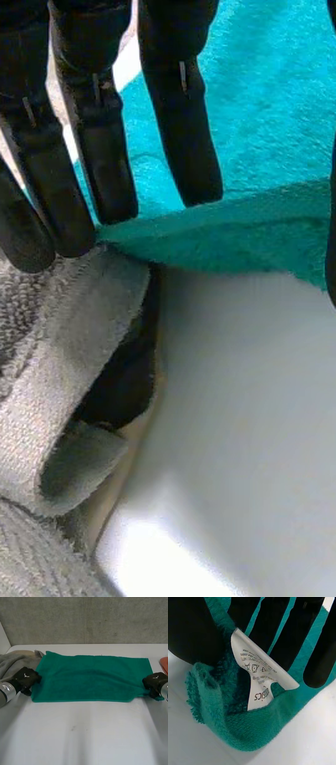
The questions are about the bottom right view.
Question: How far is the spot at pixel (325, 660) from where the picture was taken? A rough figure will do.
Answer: Roughly 118 millimeters

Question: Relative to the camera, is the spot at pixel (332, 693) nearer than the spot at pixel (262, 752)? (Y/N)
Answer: N

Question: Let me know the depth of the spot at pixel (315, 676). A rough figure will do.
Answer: Roughly 120 millimeters

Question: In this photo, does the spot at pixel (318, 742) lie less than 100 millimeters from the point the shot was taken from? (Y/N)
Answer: N

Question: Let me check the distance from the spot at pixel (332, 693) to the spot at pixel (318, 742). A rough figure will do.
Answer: Roughly 73 millimeters

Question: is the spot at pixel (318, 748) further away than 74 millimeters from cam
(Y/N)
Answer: Y

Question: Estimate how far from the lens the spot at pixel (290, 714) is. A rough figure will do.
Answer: Roughly 171 millimeters

